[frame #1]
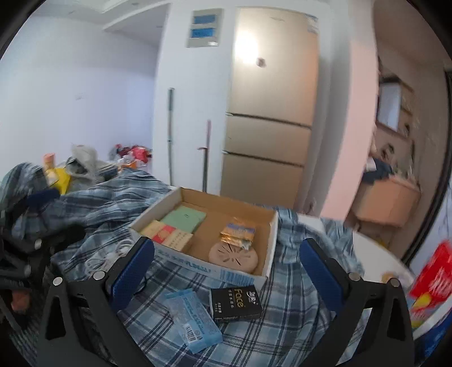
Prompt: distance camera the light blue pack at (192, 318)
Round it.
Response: About 15 cm.

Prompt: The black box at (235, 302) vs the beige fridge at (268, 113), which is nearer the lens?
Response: the black box

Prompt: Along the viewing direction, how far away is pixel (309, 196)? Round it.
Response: 151 cm from the camera.

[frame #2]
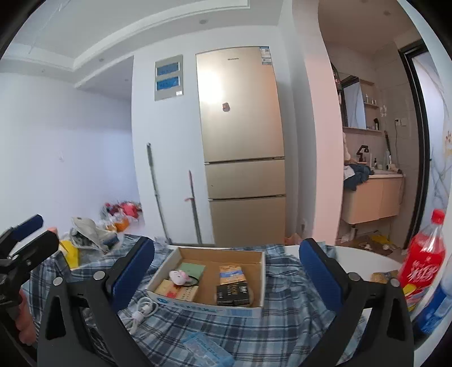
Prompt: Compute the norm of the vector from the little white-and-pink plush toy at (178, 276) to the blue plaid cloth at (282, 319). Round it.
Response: Looks like 23 cm.

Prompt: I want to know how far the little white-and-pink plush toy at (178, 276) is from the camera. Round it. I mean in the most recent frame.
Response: Around 33 cm.

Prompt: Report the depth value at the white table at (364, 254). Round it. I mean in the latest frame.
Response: It's about 37 cm away.

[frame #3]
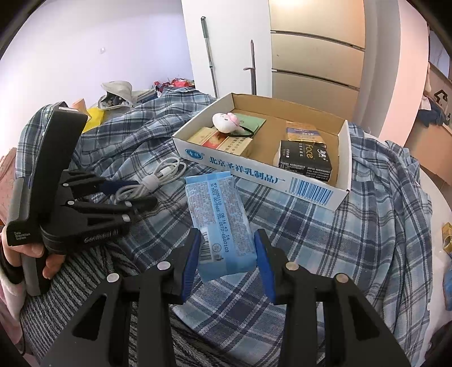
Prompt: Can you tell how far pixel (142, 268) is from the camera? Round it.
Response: Maybe 15 cm.

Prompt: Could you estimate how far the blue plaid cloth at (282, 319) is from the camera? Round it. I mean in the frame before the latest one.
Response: It's 24 cm away.

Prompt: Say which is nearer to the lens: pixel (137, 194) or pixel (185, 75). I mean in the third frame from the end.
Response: Pixel (137, 194) is in front.

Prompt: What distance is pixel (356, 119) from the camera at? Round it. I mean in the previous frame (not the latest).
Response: I'd say 138 cm.

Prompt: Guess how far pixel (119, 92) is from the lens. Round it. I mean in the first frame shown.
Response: Somewhere near 224 cm.

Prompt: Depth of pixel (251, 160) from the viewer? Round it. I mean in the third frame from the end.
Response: Approximately 107 cm.

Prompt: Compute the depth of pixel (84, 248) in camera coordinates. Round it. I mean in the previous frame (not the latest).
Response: The depth is 40 cm.

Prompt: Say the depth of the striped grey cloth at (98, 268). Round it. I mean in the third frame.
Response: Roughly 12 cm.

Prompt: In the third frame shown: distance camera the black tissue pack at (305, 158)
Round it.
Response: About 18 cm.

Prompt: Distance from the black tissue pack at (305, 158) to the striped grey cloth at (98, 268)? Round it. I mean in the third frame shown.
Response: 25 cm

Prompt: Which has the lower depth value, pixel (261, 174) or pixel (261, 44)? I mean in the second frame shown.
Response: Looks like pixel (261, 174).

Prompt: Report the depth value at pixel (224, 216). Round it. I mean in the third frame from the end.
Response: About 39 cm from the camera.

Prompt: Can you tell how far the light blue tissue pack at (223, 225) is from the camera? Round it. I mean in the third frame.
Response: I'd estimate 11 cm.

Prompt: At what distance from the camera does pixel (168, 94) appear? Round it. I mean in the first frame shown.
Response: Looks like 150 cm.

